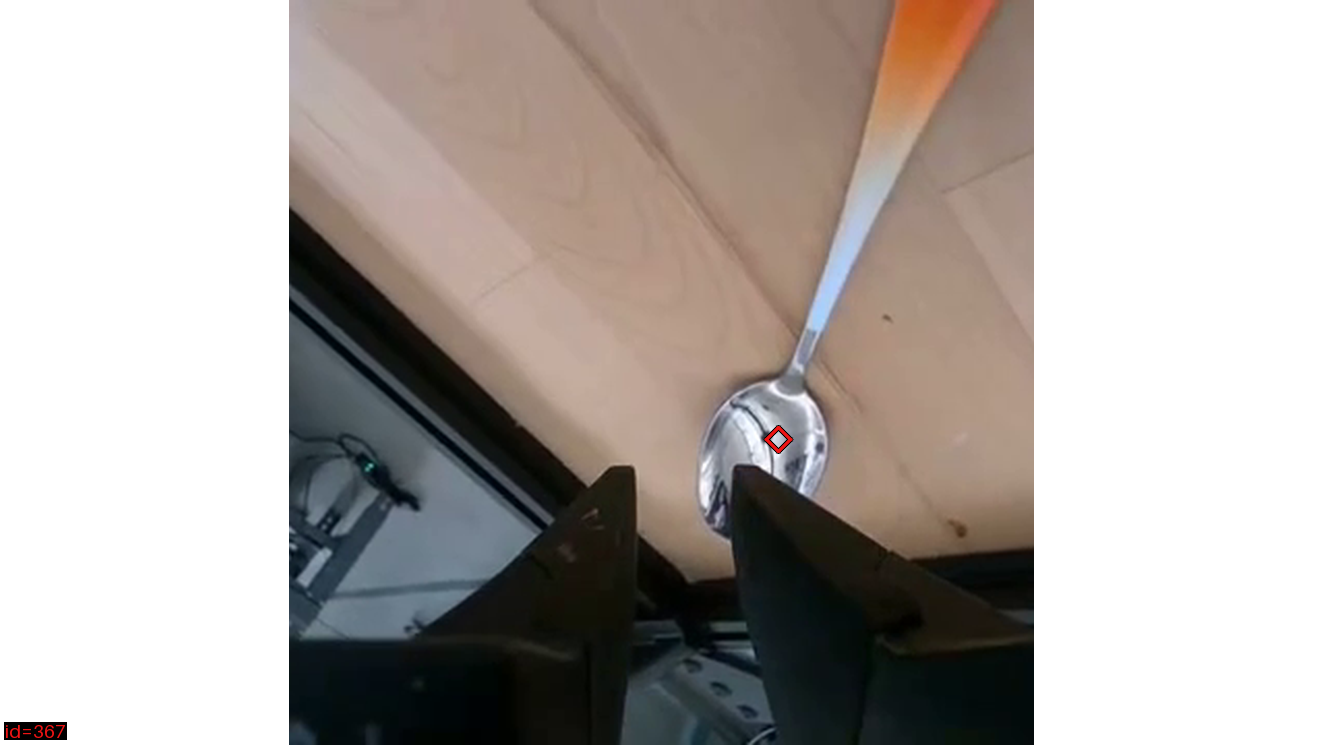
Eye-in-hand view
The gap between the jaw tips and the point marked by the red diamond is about 6 cm.
